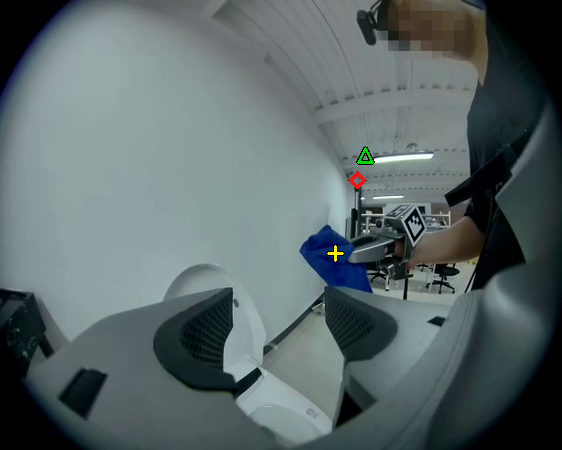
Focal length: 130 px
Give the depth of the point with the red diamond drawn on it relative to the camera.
Depth: 3.395 m.
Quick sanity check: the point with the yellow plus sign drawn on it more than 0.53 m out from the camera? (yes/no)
No.
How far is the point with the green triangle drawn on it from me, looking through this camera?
I'd estimate 2.318 m.
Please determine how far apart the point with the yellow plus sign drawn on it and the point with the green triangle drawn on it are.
That's roughly 3.046 m.
